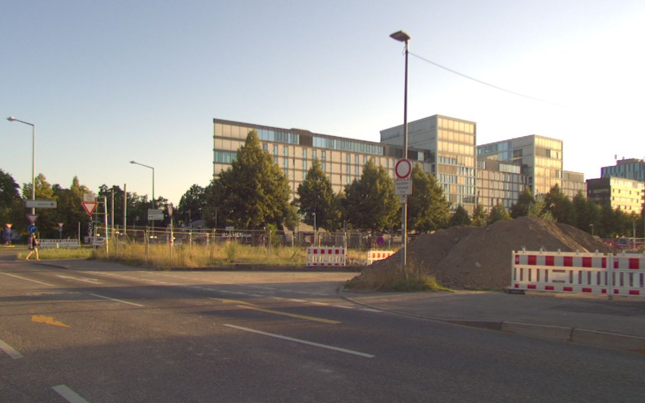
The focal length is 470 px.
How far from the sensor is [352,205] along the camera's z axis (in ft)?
226

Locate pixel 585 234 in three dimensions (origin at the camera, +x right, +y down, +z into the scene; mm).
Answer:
(10185, 1256, 18863)

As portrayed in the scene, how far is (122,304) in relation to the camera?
9.85 meters

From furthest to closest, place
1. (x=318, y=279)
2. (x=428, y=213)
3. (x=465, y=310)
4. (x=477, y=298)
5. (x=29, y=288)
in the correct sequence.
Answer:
(x=428, y=213), (x=318, y=279), (x=29, y=288), (x=477, y=298), (x=465, y=310)

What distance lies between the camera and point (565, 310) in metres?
8.78

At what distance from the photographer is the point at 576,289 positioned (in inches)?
464

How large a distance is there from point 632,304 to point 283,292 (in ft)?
27.9

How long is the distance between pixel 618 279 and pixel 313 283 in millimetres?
9641

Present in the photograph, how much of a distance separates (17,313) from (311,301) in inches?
240

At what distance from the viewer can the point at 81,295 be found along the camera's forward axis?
1170 centimetres

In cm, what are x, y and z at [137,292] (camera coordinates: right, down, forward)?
(-508, 241, 1252)

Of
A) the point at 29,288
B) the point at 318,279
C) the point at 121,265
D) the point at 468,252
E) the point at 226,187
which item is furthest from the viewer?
the point at 226,187

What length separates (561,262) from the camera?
12.0m

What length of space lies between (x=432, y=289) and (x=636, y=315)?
514 centimetres

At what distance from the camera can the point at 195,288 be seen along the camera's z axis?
14.3 metres

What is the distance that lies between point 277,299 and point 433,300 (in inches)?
144

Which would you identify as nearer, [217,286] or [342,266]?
[217,286]

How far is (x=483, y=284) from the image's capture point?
14527 millimetres

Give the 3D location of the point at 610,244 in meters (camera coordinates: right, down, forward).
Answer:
(11.05, 1.64, 18.71)

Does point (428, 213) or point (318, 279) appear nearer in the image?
point (318, 279)

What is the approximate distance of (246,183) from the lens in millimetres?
57161

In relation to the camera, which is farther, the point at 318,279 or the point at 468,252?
the point at 318,279

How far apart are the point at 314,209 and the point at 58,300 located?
53.8 meters
